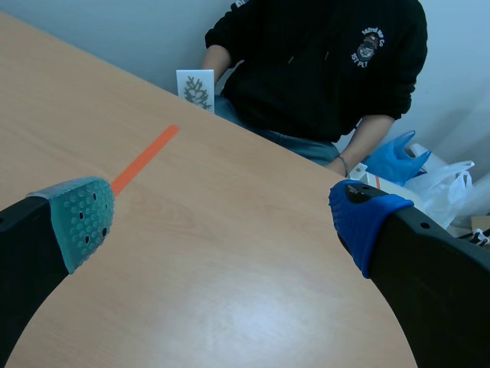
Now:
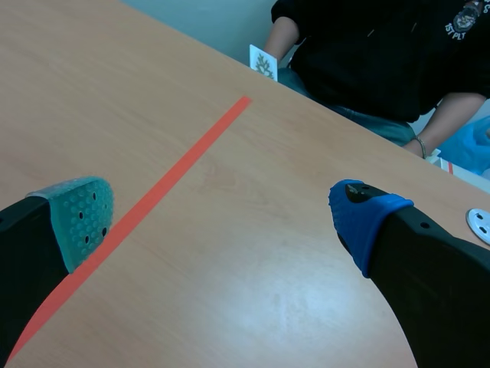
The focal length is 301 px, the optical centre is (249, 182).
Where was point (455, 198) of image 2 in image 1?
hidden
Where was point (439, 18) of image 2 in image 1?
[344, 47]
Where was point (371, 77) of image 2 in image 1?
[294, 100]
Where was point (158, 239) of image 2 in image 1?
hidden
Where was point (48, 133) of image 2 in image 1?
out of view
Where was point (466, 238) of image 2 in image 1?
hidden
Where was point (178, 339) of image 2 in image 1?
out of view
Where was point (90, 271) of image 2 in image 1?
out of view
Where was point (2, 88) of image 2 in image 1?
out of view
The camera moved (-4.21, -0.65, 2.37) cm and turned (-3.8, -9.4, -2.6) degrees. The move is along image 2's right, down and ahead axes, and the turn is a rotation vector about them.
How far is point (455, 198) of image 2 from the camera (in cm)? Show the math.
Match in image 1: hidden, so can't triangulate
Depth: about 54.1 cm
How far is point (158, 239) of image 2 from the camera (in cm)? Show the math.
Match in image 1: hidden, so can't triangulate
Depth: about 34.8 cm
